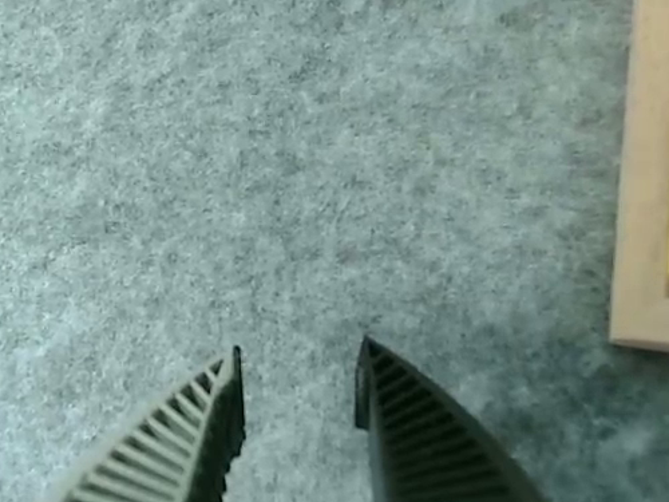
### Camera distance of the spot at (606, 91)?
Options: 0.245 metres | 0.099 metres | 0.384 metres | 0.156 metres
0.156 metres

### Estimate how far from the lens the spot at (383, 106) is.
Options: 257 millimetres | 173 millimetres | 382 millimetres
173 millimetres

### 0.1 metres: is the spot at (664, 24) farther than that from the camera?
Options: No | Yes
Yes

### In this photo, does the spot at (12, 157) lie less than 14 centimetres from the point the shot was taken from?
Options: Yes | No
No

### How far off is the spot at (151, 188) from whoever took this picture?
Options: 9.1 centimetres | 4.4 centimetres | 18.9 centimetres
18.9 centimetres

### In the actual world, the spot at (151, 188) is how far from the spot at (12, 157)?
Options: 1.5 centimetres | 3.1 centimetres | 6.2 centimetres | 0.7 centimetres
6.2 centimetres

